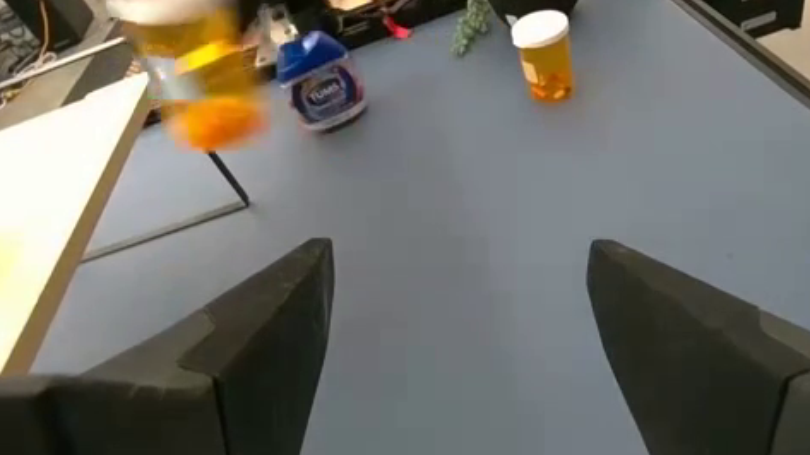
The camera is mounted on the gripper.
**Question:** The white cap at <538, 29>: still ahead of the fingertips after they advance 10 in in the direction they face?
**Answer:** Yes.

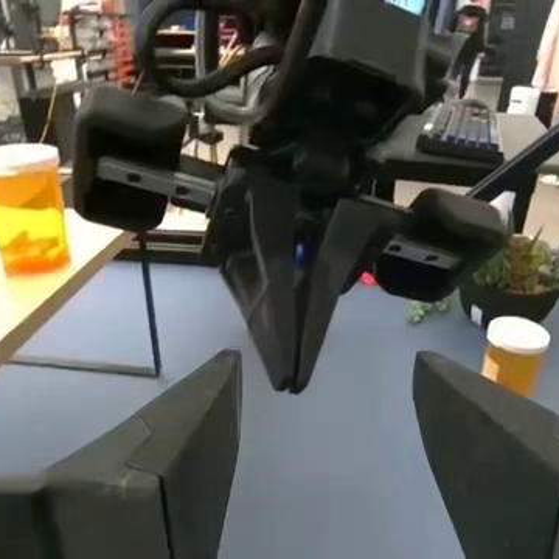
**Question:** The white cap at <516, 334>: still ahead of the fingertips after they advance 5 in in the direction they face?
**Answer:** Yes.

